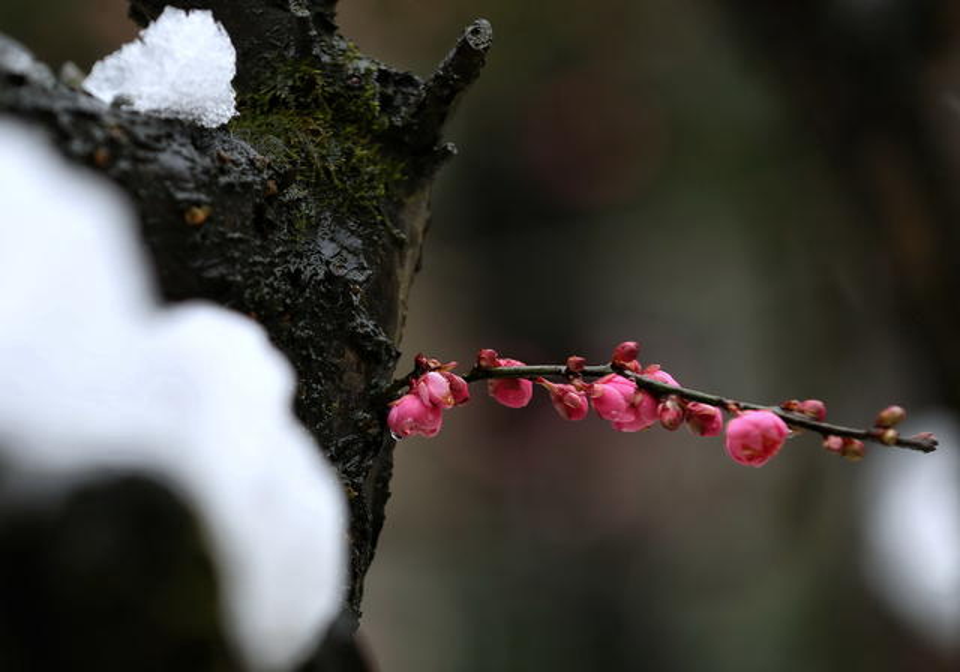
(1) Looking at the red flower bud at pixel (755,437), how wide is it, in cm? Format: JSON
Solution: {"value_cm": 1.4}
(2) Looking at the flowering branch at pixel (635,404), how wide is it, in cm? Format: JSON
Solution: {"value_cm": 1.9}
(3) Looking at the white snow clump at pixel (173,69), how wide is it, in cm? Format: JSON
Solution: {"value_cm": 3.0}
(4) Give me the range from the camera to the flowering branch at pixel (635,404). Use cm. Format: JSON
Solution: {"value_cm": 33.7}
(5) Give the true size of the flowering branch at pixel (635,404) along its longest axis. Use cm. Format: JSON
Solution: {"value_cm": 11.8}
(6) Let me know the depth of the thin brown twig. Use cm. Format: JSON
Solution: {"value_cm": 32.9}
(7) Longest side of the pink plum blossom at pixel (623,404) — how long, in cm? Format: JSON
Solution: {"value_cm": 1.6}
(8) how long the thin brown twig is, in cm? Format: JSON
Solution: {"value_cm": 11.5}
